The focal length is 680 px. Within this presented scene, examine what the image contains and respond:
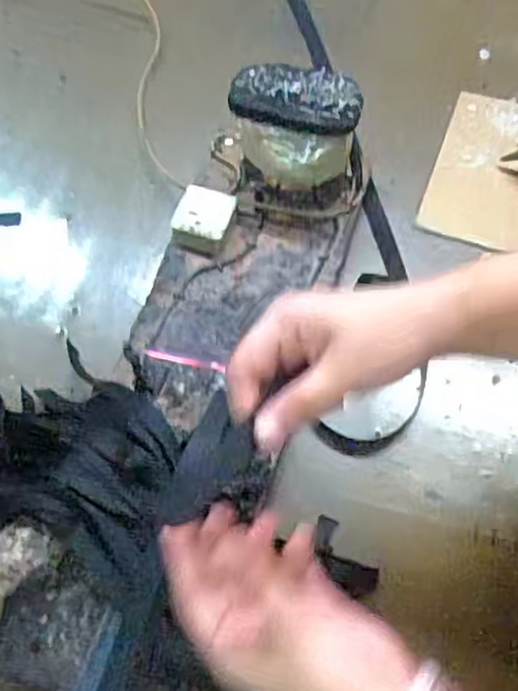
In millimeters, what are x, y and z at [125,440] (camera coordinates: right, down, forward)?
(-89, 66, 456)

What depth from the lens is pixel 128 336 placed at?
60.3 centimetres

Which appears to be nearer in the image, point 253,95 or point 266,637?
point 266,637

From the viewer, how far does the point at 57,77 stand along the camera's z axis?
730mm

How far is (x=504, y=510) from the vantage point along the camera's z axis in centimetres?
51.3

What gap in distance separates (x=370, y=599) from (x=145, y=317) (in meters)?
0.291

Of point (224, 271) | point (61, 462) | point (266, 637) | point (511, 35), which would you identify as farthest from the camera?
point (511, 35)

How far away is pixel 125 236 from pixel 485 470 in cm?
37.7

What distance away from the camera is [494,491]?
52.0cm

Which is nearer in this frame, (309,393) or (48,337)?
(309,393)

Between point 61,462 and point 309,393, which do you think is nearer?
point 309,393

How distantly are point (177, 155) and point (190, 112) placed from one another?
0.064 m

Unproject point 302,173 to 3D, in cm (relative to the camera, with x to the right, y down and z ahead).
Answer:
(3.7, -13.5, 57.5)

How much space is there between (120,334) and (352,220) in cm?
22.4

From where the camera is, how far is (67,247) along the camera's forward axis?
0.637m

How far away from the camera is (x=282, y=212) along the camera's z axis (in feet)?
2.003

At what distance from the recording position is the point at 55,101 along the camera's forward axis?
71.9 centimetres

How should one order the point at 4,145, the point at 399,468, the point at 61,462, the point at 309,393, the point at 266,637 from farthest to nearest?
1. the point at 4,145
2. the point at 399,468
3. the point at 61,462
4. the point at 309,393
5. the point at 266,637

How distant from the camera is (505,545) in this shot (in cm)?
50.2

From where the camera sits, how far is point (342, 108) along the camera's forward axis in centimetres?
54.1

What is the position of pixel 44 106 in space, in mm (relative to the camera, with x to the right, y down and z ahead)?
(-208, -228, 714)

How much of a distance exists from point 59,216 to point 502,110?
43.2 centimetres

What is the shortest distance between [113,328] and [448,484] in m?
0.313
